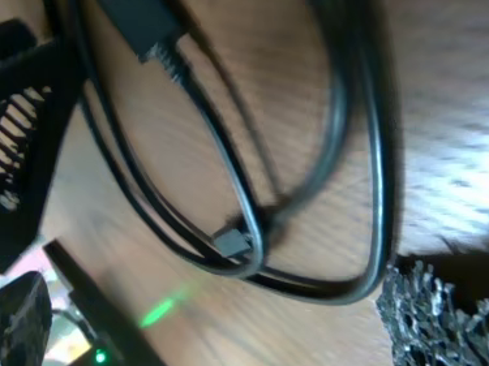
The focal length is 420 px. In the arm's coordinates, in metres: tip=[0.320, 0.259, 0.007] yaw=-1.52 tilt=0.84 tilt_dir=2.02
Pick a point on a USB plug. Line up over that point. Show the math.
USB plug: at (141, 17)
Going straight down, the gripper lands at: (302, 233)
Error right in the image ≈ -0.052 m
Error up in the image ≈ 0.045 m
Image right, in the arm's axes = (cos(yaw), sin(yaw)) = (cos(-1.52), sin(-1.52)) = (0.051, -0.999)
Image up, in the arm's axes = (-sin(yaw), cos(yaw)) = (0.999, 0.051)
Move = error right × image right + error up × image up = -0.052 × (0.051, -0.999) + 0.045 × (0.999, 0.051) = (0.042, 0.054) m
Goal = tip + move = (0.320, 0.259) + (0.042, 0.054) = (0.362, 0.313) m
Length of the move = √(0.042² + 0.054²) = 0.068 m
Already lined up (within 0.02 m)? 0.068 ≥ 0.02, so no
